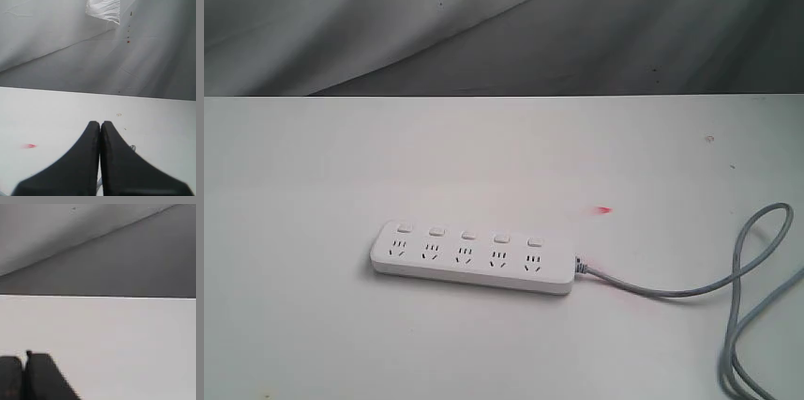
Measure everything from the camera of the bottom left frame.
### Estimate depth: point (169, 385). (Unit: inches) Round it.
21 in

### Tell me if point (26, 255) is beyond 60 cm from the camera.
Yes

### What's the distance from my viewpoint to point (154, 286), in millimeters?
1126 mm

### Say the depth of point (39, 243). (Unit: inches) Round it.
39 in

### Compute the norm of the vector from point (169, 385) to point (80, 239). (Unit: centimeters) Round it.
54 cm

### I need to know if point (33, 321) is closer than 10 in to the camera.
No

